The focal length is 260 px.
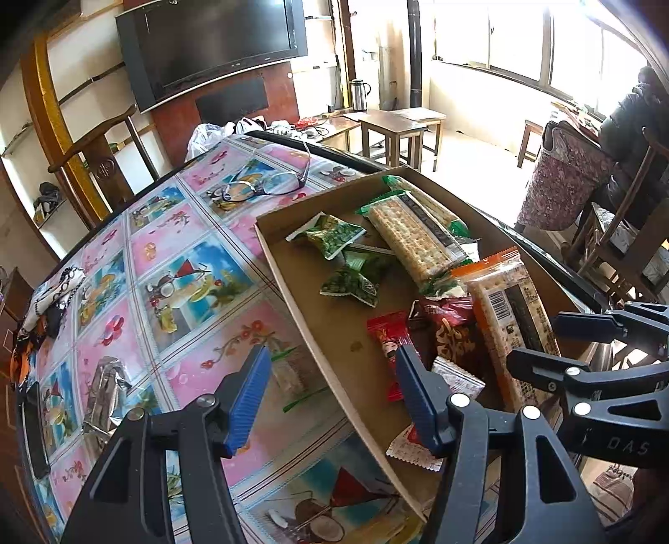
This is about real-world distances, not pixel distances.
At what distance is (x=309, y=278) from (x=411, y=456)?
179 mm

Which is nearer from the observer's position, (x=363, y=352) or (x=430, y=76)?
(x=363, y=352)

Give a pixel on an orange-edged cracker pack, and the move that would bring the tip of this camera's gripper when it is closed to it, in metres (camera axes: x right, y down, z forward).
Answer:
[510,318], offset (0.123, -0.009, 0.016)

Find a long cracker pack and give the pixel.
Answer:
(414, 239)

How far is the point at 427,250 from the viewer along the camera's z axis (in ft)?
0.63

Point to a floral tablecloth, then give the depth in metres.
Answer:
(167, 268), 0.288 metres

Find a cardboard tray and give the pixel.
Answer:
(293,289)

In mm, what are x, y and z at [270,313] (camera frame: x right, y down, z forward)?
(-58, 30, 231)

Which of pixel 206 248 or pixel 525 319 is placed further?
pixel 206 248

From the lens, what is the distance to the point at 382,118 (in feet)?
4.60

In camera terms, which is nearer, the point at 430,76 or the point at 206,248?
the point at 206,248

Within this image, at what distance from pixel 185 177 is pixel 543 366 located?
63.6cm

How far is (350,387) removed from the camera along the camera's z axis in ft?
0.59

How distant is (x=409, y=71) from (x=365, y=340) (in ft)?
9.43

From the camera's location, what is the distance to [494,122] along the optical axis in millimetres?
1950

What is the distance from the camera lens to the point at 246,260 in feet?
0.91

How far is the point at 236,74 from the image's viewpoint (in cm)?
118.3

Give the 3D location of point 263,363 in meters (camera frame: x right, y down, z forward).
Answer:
(-0.031, 0.036, 0.107)

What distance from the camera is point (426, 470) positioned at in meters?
0.13

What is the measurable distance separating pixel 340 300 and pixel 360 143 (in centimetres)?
193.7

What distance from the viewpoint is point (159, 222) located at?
368 mm
